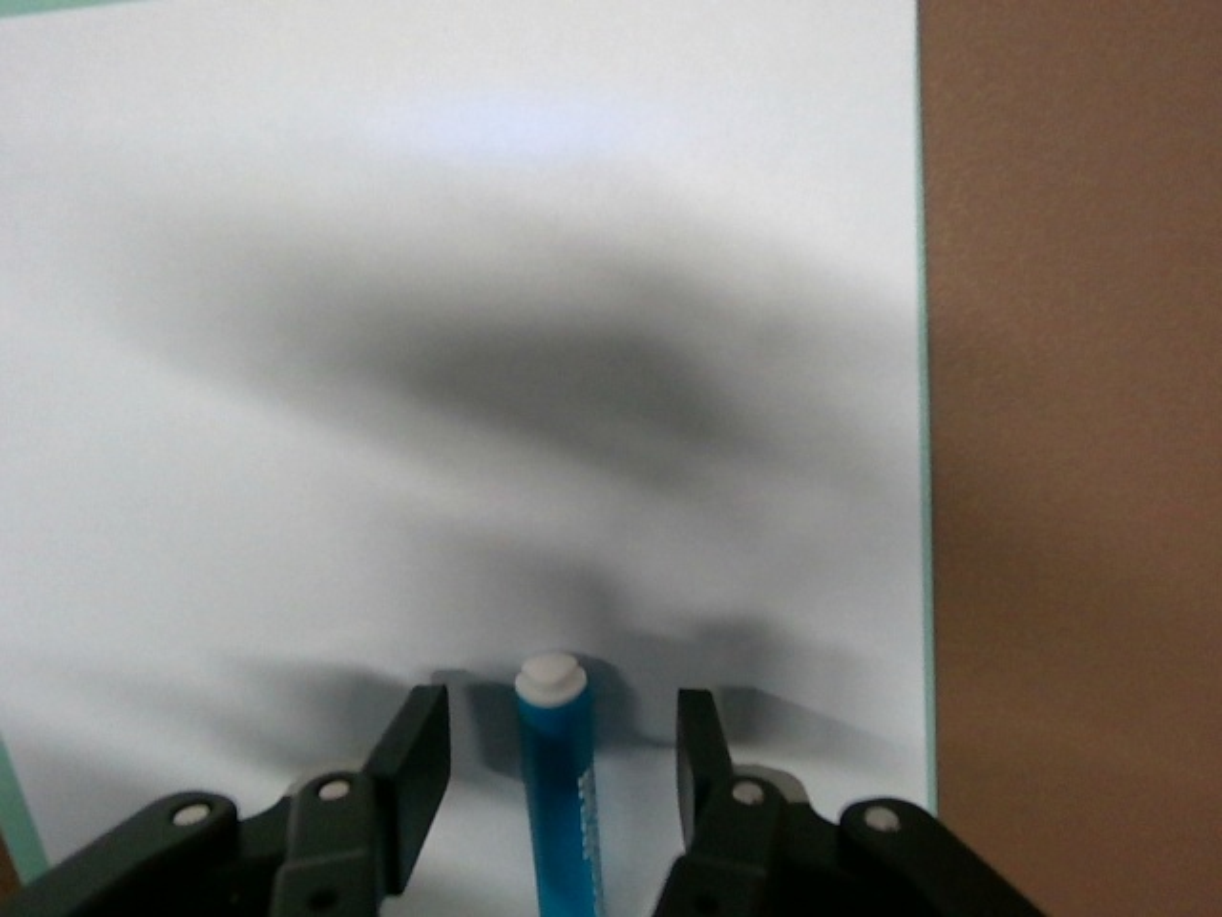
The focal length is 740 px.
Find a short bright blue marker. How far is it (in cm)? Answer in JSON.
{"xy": [560, 797], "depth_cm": 15.9}
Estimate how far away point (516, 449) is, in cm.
15.2
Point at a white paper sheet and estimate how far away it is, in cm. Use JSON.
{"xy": [478, 344], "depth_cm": 14.6}
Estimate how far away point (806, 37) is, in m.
0.13
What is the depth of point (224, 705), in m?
0.17
